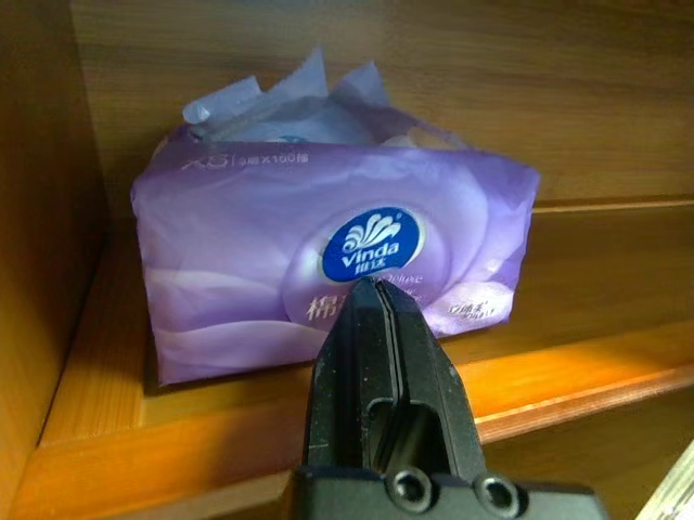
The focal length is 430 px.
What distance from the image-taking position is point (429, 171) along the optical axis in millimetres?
124

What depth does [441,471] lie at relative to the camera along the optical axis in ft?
0.235

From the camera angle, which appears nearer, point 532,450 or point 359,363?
point 359,363

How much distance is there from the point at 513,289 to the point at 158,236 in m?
0.124

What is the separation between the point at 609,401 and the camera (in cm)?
18.5

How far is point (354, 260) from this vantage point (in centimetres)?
11.7

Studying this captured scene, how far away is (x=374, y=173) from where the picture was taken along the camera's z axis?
11.5 cm

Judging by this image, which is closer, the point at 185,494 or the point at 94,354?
the point at 185,494

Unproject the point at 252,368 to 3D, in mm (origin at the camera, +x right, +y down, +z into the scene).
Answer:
(-26, 30, 118)

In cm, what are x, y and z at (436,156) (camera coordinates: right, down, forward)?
(2.7, -3.2, 12.8)

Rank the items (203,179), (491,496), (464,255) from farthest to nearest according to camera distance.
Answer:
(464,255), (203,179), (491,496)

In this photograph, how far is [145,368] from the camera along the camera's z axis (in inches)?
5.09

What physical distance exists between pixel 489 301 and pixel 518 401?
1.43 inches

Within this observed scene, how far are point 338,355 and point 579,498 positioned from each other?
44mm

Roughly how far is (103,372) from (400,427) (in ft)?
0.315

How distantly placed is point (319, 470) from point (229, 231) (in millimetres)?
62

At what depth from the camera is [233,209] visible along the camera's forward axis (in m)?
0.103

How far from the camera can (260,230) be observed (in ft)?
0.347

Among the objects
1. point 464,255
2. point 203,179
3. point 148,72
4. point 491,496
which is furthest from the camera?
point 148,72

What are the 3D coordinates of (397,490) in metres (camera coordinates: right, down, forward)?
(0.007, 0.033, 0.060)

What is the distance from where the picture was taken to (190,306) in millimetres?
106

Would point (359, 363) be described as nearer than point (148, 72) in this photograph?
Yes
